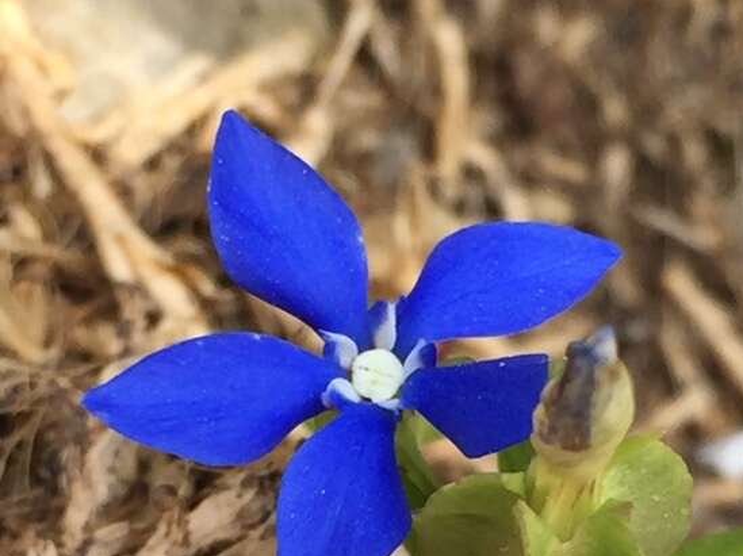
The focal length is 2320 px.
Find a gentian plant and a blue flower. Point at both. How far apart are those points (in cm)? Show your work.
Gentian plant: at (382, 486), depth ≈ 9.1 cm
Blue flower: at (352, 364), depth ≈ 9.4 cm
Difference in the image plane ≈ 0.5 cm
Depth difference = 9.4 − 9.1 = 0.3 cm
Straight-line distance = √(difference in the image plane² + depth difference²) = √(0.5² + 0.3²) = 0.6 cm
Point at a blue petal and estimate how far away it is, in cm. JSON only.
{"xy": [214, 397], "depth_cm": 8.9}
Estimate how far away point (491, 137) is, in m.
0.133
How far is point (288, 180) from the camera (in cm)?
9.2
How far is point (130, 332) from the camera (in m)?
0.105
